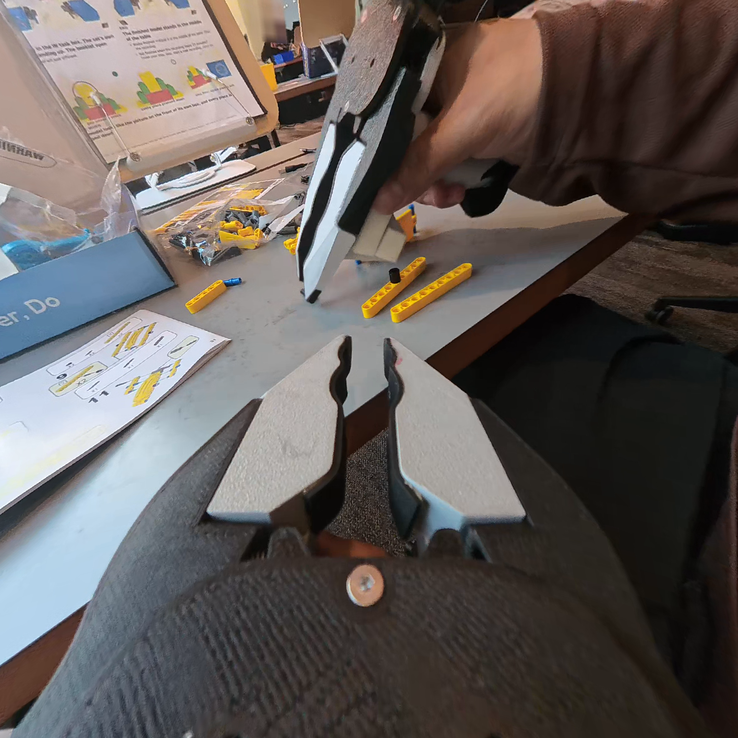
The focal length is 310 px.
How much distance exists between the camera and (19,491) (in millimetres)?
149

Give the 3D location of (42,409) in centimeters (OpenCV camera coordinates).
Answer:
(-20.7, 2.6, 19.6)

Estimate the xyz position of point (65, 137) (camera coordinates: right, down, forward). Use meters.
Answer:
(-0.379, -0.290, 0.387)

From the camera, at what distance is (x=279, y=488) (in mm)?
69

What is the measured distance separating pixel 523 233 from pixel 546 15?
0.127 metres

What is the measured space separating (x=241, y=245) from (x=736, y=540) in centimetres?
41.7

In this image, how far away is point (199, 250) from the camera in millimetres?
323

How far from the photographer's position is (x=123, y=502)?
147 millimetres

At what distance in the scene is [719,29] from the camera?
0.133 metres

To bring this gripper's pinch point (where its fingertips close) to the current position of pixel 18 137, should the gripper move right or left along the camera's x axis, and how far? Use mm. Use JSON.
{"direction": "left", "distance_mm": 420}

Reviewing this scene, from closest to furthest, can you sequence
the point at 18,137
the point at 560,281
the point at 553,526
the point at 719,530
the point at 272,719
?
the point at 272,719 → the point at 553,526 → the point at 719,530 → the point at 560,281 → the point at 18,137

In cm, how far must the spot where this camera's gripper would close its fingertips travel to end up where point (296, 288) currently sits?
13.2

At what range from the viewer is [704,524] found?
0.161 metres

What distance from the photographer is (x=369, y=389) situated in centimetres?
16.7

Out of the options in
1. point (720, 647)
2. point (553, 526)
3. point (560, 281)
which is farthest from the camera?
point (560, 281)

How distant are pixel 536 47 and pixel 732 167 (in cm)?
11.8

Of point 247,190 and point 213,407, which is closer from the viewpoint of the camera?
point 213,407

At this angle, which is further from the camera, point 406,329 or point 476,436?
point 406,329

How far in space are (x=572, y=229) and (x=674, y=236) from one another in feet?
2.456

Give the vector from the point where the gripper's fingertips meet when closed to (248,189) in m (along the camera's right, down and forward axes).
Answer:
(-0.198, -0.279, 0.356)

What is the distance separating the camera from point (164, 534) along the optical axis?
6.0 cm

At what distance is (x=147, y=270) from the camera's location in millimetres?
282

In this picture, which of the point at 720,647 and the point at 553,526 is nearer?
the point at 553,526

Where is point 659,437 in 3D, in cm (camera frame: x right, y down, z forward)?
(18.1, 4.3, 19.3)

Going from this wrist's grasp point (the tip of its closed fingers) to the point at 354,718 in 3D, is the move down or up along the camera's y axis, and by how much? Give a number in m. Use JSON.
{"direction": "down", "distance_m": 0.058}

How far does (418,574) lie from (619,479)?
0.196 m

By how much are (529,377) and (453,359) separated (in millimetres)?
90
